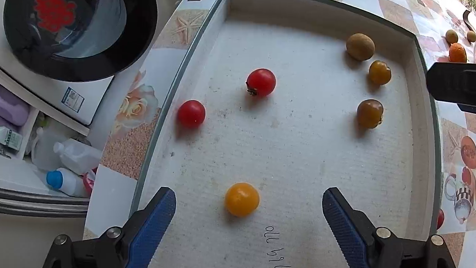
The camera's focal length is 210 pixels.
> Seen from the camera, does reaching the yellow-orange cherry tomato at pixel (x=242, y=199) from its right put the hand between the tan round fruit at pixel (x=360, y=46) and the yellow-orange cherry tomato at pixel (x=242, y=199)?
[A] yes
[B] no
[A]
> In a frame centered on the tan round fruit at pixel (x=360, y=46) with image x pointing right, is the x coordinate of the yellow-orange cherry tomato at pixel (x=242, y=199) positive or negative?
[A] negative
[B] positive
[A]
